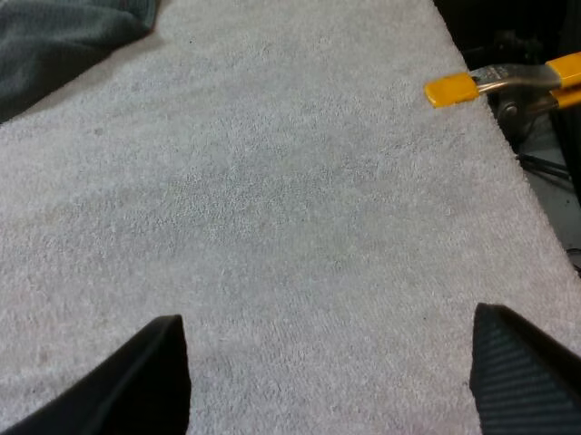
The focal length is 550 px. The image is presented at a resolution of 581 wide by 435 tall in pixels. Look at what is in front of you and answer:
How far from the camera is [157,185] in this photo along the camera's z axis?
0.329 meters

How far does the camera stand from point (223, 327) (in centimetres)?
26.9

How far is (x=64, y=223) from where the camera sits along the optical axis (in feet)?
1.070

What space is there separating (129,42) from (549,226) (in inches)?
12.94

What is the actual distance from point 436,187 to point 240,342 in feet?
0.419

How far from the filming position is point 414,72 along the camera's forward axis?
1.120 feet

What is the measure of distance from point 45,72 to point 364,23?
0.238 meters

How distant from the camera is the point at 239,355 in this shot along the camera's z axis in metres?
0.259

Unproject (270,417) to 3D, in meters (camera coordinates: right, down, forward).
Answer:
(-0.012, 0.083, 0.241)

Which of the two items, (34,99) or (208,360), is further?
(34,99)

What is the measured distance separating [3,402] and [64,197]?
0.125m

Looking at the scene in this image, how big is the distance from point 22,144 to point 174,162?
116mm

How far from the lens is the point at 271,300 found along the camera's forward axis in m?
0.272

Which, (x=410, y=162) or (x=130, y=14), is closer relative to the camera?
(x=410, y=162)

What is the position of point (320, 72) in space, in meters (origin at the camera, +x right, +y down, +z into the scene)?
(0.015, -0.099, 0.357)

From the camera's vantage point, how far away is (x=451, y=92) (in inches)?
12.79

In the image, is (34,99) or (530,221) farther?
(34,99)

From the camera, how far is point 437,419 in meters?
0.227

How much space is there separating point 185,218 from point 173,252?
2.2 centimetres

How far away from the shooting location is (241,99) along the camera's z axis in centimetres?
35.8

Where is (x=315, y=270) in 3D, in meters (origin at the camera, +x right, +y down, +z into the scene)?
(0.009, 0.022, 0.276)
